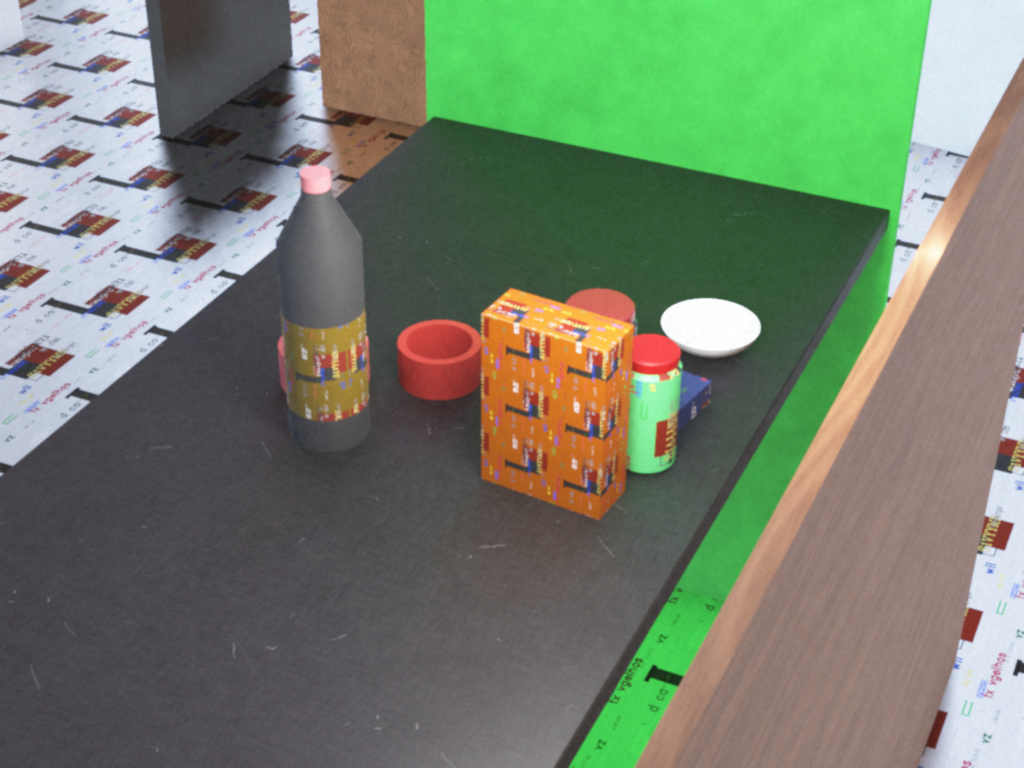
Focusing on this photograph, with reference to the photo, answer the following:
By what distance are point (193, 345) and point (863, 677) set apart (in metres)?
0.871

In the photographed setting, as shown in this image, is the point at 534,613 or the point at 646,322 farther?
the point at 646,322

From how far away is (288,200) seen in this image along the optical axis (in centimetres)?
398.5

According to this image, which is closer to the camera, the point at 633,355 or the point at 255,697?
the point at 255,697

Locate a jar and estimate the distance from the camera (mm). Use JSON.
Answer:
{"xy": [653, 404], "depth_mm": 1764}

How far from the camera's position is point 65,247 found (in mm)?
3787

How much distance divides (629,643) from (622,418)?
243 mm

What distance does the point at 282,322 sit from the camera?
5.879 ft

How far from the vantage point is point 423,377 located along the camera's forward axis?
6.301 ft

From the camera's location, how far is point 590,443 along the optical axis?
5.601 ft

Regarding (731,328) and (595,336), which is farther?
(731,328)

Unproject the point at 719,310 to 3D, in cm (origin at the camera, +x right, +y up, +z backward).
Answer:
(25.0, 8.8, -206.8)

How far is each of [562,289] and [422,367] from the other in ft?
0.980

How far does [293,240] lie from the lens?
1.725 metres

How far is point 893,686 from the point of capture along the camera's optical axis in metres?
1.917

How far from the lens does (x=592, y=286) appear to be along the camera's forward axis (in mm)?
2151

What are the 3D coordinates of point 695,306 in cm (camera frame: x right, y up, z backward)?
(22.1, 9.3, -206.8)

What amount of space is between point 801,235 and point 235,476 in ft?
2.841
